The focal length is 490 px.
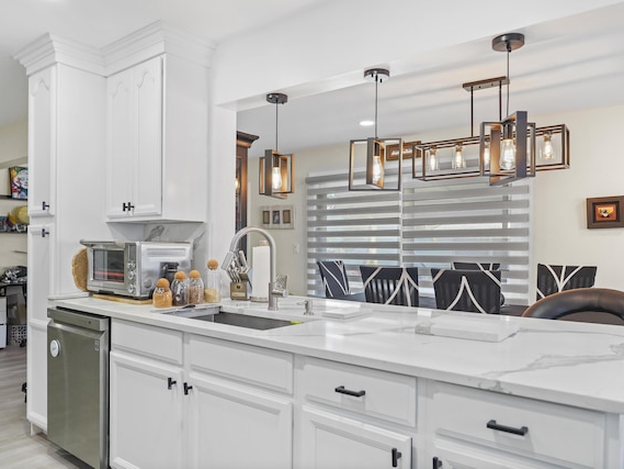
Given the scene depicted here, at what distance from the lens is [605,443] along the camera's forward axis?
1106 millimetres

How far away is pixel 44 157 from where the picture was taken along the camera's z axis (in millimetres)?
3014

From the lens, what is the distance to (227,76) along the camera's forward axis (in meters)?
2.91

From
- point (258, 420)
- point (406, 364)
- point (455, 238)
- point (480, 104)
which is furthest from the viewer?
point (455, 238)

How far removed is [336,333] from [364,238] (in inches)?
163

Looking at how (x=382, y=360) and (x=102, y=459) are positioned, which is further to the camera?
(x=102, y=459)

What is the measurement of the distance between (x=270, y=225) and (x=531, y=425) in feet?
18.6

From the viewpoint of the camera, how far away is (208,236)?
2994mm

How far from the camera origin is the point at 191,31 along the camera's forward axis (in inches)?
109

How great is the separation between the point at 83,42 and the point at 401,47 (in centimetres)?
197

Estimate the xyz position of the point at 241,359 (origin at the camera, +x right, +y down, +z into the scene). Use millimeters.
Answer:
(-262, 467, 1826)

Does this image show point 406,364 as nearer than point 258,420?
Yes

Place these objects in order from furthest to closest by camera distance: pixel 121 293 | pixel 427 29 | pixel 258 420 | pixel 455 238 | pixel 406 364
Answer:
pixel 455 238, pixel 121 293, pixel 427 29, pixel 258 420, pixel 406 364

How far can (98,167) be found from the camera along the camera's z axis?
122 inches

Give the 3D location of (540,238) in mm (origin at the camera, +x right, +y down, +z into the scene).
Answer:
(2165, 42, 4713)

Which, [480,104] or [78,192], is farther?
[480,104]

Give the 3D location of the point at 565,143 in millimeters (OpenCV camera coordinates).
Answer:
(1680, -604, 3297)

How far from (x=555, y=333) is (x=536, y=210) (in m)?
3.19

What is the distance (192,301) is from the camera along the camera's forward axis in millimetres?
2636

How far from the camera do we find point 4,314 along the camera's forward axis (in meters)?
5.67

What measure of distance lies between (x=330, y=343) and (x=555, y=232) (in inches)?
146

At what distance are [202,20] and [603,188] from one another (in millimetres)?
3686

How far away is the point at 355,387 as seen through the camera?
1.50 meters
